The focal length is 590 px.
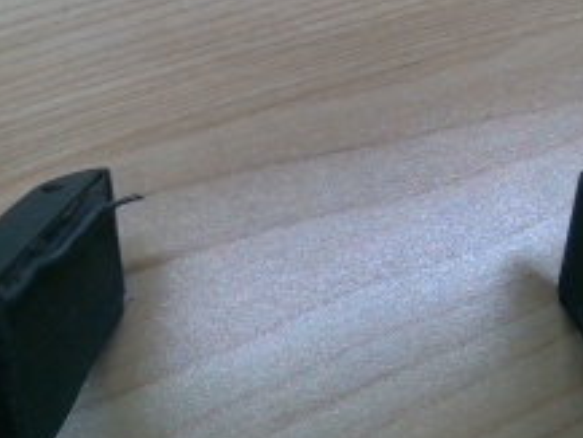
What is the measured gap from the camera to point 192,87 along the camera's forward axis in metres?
0.122

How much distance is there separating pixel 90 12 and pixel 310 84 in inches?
2.08

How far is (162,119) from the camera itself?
118 millimetres

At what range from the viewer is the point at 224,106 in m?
0.120

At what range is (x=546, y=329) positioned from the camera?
0.100 metres

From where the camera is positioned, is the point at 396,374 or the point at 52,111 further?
the point at 52,111

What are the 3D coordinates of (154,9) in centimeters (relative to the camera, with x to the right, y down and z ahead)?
(-3.1, -4.7, 13.1)

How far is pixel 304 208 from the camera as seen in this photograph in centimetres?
11.0

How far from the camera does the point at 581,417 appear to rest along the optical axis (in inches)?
3.68

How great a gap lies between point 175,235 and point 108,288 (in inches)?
0.86

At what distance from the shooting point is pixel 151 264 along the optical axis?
0.345 feet

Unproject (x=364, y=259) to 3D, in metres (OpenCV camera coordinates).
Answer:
(0.013, 0.007, 0.105)

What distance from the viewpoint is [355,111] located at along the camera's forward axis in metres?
0.119

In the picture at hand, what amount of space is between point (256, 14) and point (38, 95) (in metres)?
0.049

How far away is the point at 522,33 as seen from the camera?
0.127 metres

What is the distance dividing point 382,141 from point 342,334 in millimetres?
40

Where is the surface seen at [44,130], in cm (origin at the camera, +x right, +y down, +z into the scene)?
(-4.9, -1.8, 11.8)

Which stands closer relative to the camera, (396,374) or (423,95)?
(396,374)

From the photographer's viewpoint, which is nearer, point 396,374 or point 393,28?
point 396,374
